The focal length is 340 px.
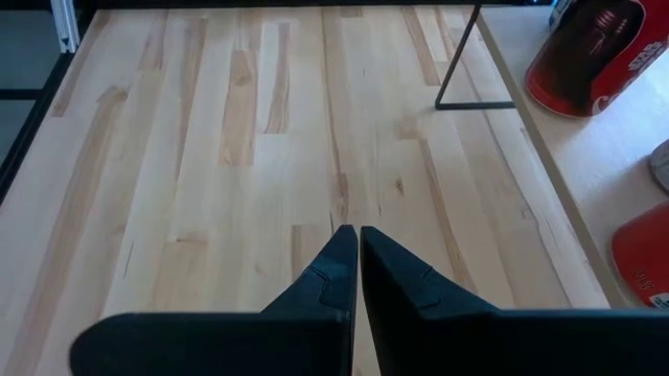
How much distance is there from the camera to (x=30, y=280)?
33.1cm

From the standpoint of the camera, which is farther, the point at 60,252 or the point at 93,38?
the point at 93,38

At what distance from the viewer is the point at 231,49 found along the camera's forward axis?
52.4 centimetres

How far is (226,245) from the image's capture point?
0.357m

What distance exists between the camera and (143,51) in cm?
51.6

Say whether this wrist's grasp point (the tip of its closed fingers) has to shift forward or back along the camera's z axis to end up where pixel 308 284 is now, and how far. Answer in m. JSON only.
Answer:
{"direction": "back", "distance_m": 0.042}

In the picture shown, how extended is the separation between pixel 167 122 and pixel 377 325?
0.440 metres

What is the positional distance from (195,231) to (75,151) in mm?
198

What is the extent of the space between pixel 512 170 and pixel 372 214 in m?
0.189

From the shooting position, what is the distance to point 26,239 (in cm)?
35.2

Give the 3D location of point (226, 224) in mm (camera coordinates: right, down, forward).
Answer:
(-115, 43, 370)

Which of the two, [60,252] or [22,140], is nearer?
[60,252]

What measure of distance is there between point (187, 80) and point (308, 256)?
0.317 metres

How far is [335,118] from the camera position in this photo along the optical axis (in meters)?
0.454

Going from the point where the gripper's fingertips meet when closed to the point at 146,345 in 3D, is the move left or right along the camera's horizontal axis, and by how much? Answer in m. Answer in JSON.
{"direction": "left", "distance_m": 0.029}

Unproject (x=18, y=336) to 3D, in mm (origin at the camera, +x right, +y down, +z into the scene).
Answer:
(-284, 138, 305)

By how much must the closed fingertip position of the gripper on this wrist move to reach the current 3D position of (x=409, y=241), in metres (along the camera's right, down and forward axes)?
(0.072, 0.043, 0.256)

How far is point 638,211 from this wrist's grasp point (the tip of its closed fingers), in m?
0.225

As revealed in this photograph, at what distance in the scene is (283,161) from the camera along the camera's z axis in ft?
1.364

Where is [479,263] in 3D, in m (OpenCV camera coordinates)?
(0.154, 0.083, 0.355)

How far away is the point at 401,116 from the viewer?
1.510ft

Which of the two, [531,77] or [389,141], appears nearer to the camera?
[531,77]

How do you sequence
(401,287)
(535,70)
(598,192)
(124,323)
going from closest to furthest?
(124,323), (401,287), (598,192), (535,70)

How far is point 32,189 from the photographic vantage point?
38.4cm

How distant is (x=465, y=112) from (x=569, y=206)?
0.865 feet

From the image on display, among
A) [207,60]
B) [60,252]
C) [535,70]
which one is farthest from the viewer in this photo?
[207,60]

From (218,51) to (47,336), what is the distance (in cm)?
41.3
